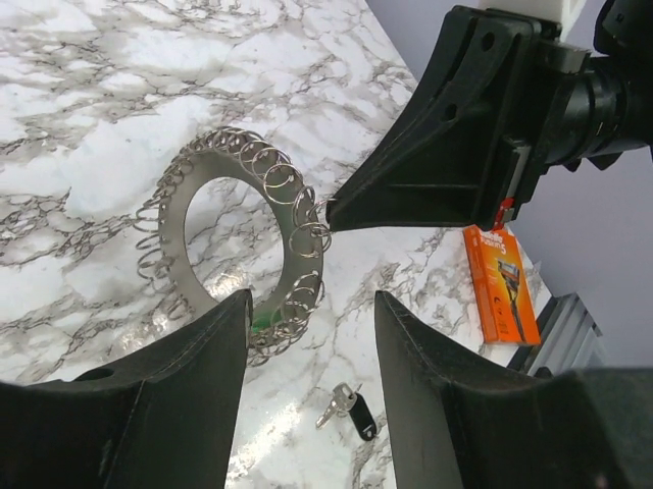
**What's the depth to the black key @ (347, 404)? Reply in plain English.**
39 cm from the camera.

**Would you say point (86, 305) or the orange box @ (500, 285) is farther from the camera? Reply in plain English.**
The orange box @ (500, 285) lies farther out.

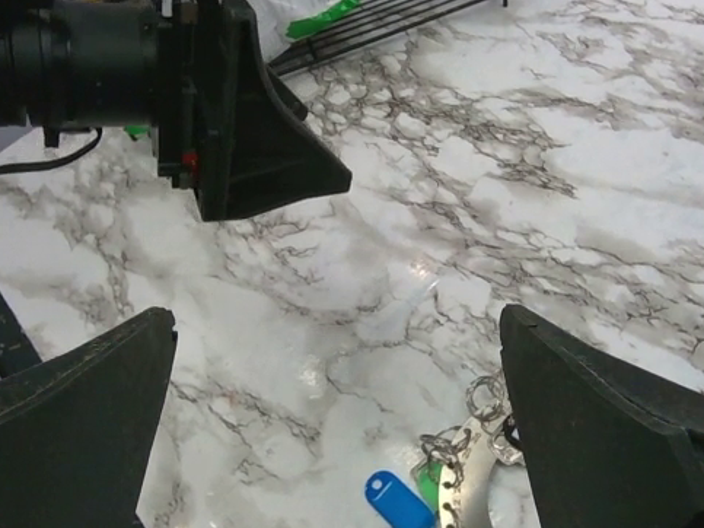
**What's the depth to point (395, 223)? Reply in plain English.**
46 cm from the camera.

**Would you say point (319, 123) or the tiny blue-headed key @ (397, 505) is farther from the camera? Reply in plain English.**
Point (319, 123) lies farther out.

